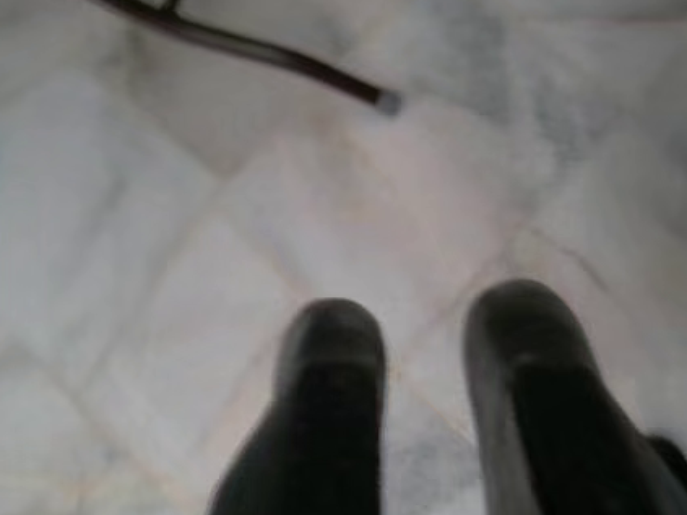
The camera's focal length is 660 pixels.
Report the point-to-point distance between the pale marble floor @ (538, 119) and the dark table leg @ (181, 30). Give it in inches. A rough figure will do.
Answer:
13
What's the distance from my viewpoint to the pale marble floor @ (538, 119)? Give it in inches. A rough figure will do.
Answer:
25
How far into the scene is the dark table leg @ (181, 30), counting from the camera? Give it in inches. A rough figure will do.
Answer:
24
